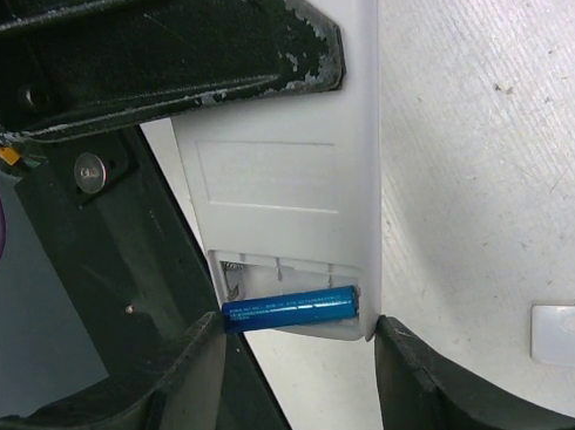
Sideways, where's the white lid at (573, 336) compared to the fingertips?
Close to 14.8 centimeters to the right.

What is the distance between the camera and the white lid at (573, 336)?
It's roughly 25.2 centimeters from the lens.

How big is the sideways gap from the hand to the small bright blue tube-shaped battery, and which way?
Maybe 0.8 centimeters to the right.

